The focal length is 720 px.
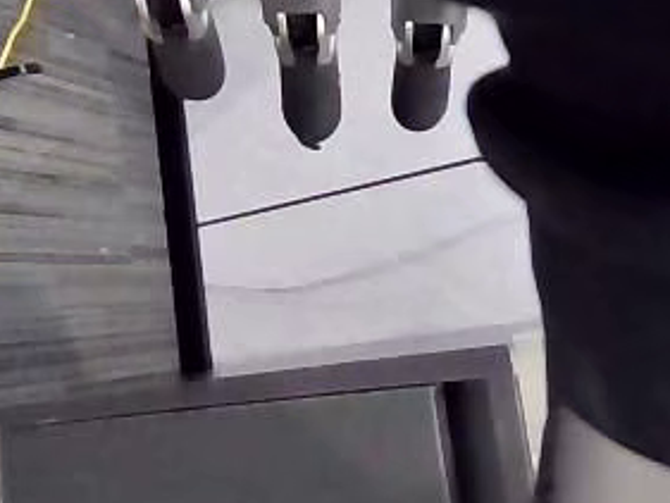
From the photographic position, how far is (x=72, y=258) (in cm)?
88.6

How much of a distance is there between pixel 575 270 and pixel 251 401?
363 mm

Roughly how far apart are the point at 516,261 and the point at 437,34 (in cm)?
65.9

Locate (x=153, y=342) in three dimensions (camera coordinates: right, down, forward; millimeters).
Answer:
(-236, 119, 974)

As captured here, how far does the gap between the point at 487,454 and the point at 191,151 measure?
74.2 centimetres

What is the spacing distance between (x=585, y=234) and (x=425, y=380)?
0.307 m

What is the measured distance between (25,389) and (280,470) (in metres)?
0.515

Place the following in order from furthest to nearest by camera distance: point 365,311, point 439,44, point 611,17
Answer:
1. point 365,311
2. point 439,44
3. point 611,17

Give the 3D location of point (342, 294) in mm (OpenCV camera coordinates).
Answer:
(10, 53, 885)

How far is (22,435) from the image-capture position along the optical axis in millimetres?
497

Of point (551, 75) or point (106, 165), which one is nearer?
point (551, 75)

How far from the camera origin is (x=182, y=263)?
1.001 m

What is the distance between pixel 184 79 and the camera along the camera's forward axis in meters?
0.170

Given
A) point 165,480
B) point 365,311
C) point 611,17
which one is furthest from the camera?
point 365,311

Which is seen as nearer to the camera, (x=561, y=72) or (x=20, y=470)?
(x=561, y=72)

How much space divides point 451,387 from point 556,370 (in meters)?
0.288

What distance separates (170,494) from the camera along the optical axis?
43.7 cm

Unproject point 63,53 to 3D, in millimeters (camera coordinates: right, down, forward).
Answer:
(-338, -248, 919)

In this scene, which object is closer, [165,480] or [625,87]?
[625,87]

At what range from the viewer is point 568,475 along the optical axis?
0.077 m

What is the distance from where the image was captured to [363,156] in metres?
0.878

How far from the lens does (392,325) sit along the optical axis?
85.3 cm

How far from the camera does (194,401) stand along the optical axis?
0.430 m
